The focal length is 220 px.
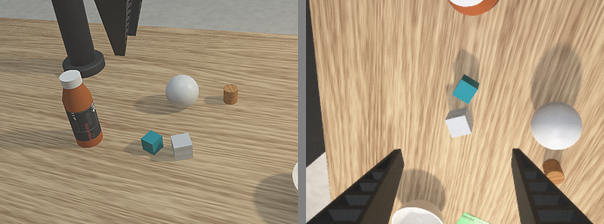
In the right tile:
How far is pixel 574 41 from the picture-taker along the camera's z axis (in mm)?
242

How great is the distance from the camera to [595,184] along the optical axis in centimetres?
31.8

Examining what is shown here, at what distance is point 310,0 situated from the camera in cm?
27.8

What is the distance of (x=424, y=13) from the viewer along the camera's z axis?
0.853 feet

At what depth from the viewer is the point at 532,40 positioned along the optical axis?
0.250 metres

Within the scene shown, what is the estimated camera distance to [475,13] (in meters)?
0.167

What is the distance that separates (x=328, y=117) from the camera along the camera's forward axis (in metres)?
0.353

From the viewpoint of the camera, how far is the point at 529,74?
0.267m

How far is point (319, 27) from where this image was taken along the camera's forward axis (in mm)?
292
